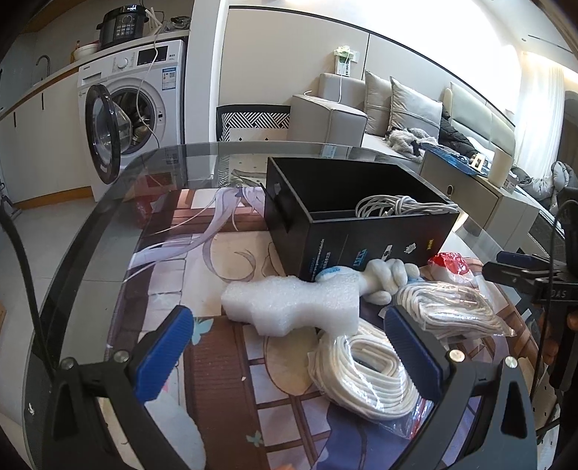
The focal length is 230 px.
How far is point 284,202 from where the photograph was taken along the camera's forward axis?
187mm

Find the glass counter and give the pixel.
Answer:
[105,224]

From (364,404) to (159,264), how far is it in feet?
0.66

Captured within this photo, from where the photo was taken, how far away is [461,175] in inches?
25.40

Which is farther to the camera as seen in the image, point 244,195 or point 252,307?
point 244,195

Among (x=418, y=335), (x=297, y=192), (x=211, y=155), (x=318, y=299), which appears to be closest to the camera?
(x=418, y=335)

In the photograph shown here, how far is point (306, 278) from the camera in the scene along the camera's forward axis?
0.17 metres

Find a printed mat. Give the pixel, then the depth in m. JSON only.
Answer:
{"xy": [224, 365], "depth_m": 0.128}

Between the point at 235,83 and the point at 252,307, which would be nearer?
the point at 252,307

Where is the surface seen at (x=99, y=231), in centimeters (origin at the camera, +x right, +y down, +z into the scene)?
(-24.1, -0.7, 21.5)

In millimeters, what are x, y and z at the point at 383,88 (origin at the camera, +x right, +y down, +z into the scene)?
(627, -982, 1199)

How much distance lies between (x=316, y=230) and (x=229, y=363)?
10.5 centimetres

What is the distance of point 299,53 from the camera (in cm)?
121.8

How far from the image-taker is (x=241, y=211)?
27.2 cm

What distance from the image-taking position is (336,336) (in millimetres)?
124

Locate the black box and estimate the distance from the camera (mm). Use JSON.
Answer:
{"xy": [350, 232], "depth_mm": 152}

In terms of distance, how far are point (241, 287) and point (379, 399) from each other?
115 mm

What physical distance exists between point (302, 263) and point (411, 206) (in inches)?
5.18

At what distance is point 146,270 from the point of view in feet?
0.59

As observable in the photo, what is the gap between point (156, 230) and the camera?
22.7 cm
